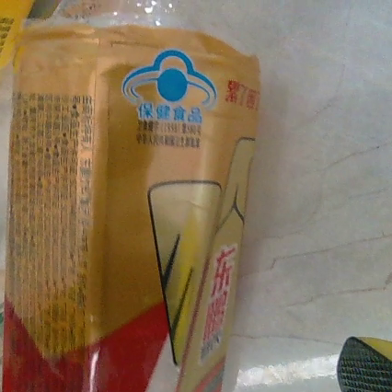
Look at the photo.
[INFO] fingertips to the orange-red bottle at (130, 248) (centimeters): 3.3
